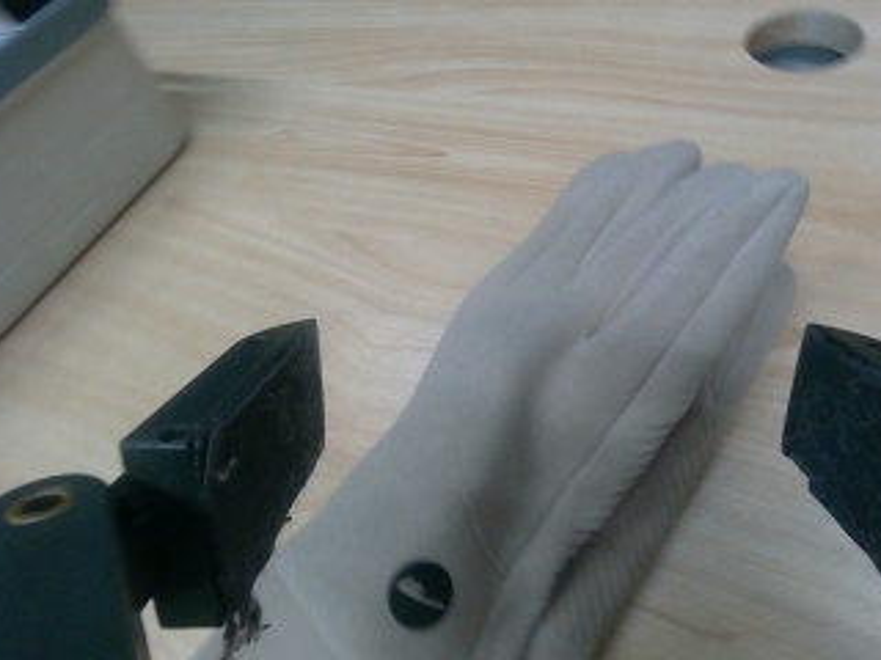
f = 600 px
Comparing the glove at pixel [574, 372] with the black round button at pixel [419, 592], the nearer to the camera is the black round button.
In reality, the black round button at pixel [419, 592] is 1.5 cm wide.
